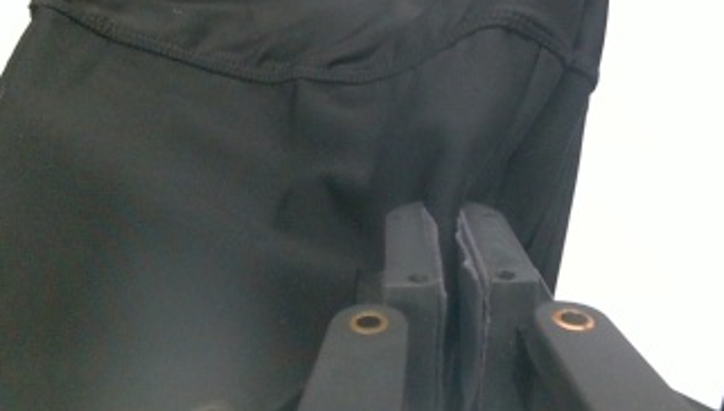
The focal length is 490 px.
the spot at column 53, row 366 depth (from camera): 150 mm
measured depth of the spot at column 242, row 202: 154 mm
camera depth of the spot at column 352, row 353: 66 mm
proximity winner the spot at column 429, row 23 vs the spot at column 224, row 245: the spot at column 224, row 245
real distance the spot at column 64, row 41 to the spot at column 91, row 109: 41 mm
